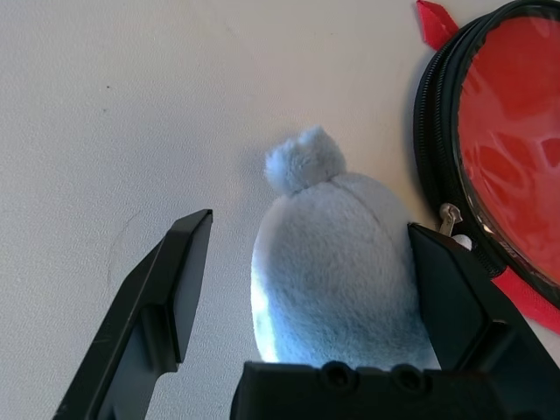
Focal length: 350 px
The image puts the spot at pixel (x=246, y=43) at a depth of 163 millimetres.
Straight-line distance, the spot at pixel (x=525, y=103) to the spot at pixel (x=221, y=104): 177 millimetres.
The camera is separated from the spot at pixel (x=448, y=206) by 164 millimetres.
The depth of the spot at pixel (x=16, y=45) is 136 millimetres.
